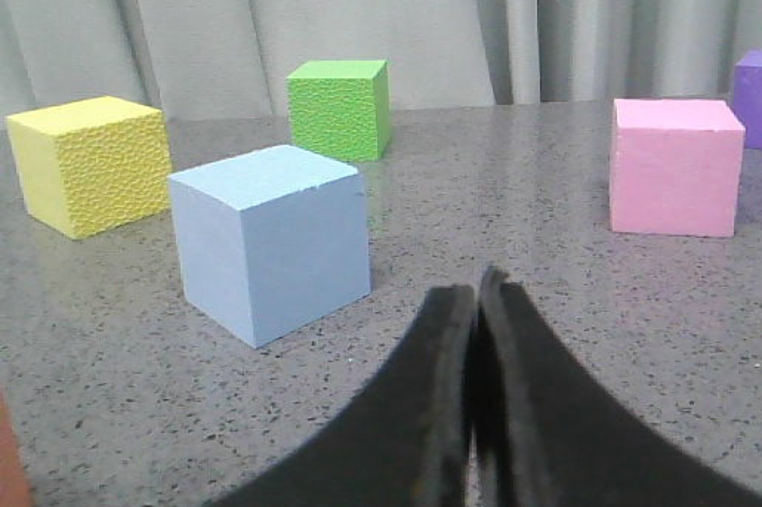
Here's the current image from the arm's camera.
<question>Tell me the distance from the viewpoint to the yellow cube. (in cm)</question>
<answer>39.3</answer>
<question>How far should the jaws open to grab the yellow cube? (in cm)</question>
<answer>8.5</answer>
